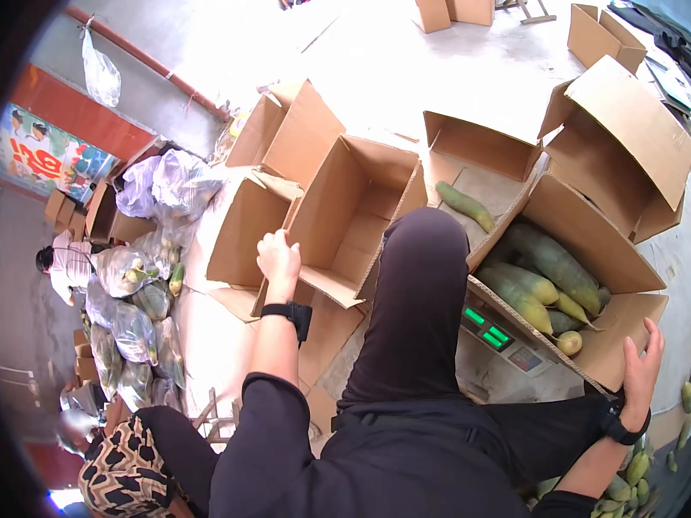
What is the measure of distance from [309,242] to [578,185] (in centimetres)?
69.8

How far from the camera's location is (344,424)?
380 millimetres

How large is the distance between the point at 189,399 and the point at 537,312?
1667 millimetres

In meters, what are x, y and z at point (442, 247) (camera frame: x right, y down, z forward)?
(0.123, -0.015, 0.321)

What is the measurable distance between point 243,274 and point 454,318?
675 millimetres

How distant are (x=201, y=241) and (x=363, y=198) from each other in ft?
2.883

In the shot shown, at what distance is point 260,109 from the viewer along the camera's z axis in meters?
0.805

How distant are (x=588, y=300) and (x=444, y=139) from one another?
26.47 inches

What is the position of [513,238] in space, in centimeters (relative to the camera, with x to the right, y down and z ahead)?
(34.5, -4.3, 46.9)

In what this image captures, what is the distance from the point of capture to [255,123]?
81.2cm

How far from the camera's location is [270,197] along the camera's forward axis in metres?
0.797

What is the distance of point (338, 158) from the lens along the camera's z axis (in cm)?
60.0

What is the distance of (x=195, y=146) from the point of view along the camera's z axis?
123.1cm

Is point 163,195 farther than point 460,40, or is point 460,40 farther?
point 163,195

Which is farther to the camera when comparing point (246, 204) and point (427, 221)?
point (246, 204)

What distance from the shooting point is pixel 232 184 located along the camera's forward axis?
1.194m

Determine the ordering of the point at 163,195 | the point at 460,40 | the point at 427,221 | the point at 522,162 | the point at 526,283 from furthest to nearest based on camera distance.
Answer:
1. the point at 163,195
2. the point at 460,40
3. the point at 522,162
4. the point at 526,283
5. the point at 427,221

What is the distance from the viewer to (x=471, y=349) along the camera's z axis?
0.657 m

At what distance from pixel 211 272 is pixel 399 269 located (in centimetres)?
59.8

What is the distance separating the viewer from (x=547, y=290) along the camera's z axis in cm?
39.9

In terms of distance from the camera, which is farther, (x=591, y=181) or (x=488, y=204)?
(x=488, y=204)

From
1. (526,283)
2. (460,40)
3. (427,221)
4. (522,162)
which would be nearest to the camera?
(427,221)

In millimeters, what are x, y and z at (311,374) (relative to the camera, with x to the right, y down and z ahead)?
(-126, 393, 850)
